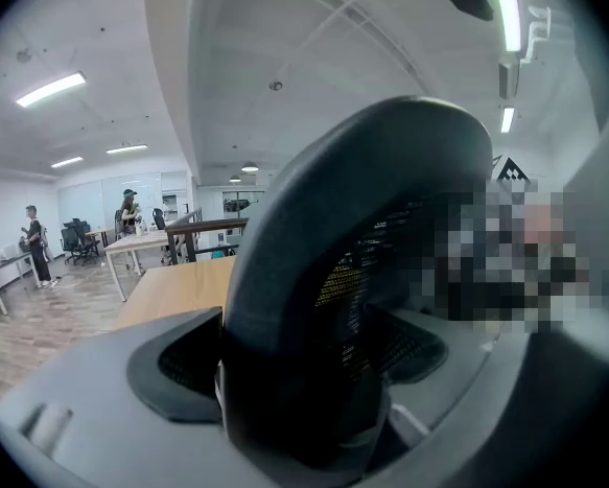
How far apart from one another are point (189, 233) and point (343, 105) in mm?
4199

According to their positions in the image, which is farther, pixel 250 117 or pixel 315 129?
pixel 315 129

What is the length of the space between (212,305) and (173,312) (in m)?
0.167

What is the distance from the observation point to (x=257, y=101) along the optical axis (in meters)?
2.616

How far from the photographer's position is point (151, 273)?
0.771 meters

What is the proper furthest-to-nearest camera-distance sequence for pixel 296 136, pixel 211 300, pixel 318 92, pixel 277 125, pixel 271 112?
pixel 296 136
pixel 277 125
pixel 271 112
pixel 318 92
pixel 211 300

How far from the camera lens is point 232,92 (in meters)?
2.146

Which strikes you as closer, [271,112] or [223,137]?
[271,112]

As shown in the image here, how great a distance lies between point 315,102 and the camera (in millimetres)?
2869

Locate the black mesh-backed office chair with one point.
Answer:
[356,281]

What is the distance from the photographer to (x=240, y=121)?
325.6cm

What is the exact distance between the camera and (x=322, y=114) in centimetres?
335.8

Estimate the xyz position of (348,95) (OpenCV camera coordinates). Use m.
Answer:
(1.024, -3.230, 2.574)

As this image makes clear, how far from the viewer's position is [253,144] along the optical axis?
4796 mm

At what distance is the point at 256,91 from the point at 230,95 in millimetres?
558

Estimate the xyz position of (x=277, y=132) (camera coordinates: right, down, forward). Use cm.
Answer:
(-80.7, -346.1, 414.4)

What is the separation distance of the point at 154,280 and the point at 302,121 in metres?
4.785

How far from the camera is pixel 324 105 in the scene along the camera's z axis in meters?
2.957
